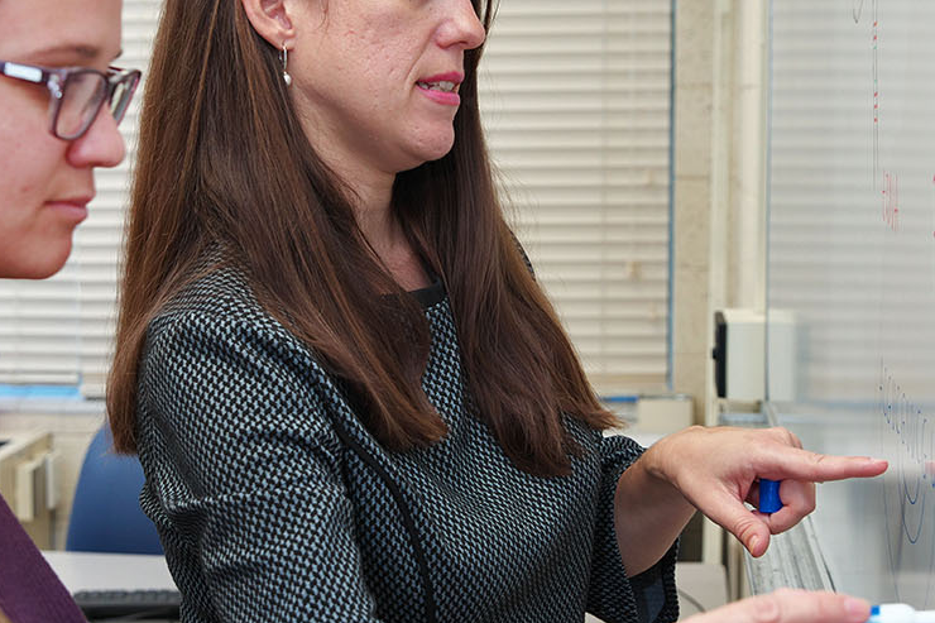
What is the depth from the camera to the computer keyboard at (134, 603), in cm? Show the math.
Edges: (76, 603), (181, 601)
Real span across the line of sight: about 18.2 cm
Span in the image = sqrt((181 - 76)^2 + (603 - 601)^2) = 105 px
Focal length: about 1390 px
Distance = focal length * real span / span in the image = 1390 * 18.2 / 105 = 240.9 cm
